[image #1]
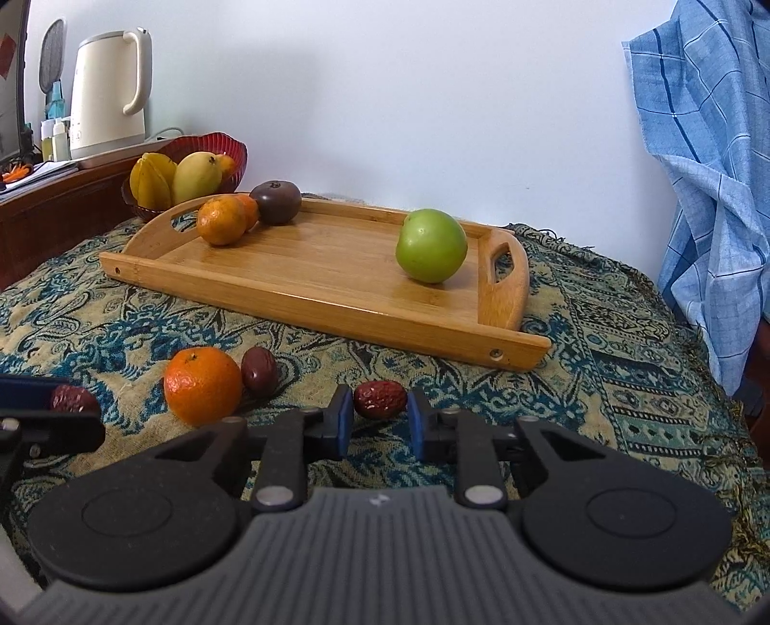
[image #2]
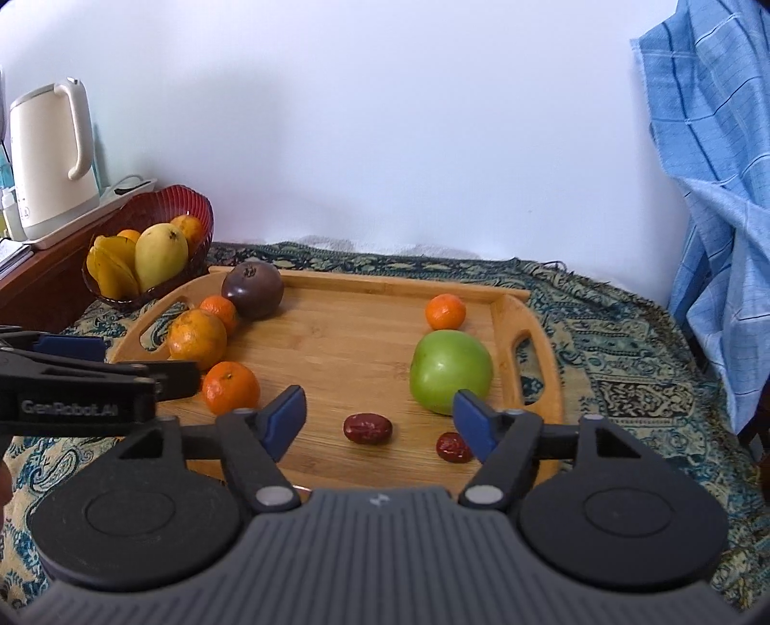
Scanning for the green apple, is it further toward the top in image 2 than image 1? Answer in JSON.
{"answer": "no"}

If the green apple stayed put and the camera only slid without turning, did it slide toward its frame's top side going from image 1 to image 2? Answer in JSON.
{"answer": "yes"}

